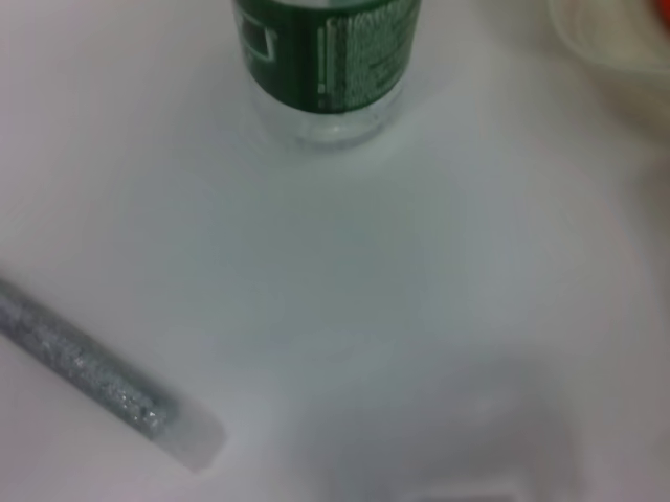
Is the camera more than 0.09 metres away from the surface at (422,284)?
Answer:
yes
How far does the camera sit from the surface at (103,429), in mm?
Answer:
209 millimetres
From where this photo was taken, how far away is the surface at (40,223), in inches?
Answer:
9.1 inches
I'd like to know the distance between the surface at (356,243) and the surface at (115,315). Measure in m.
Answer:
0.088 metres
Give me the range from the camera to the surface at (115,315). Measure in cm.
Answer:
22.1 centimetres
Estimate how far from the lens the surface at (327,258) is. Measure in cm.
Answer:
22.8 centimetres
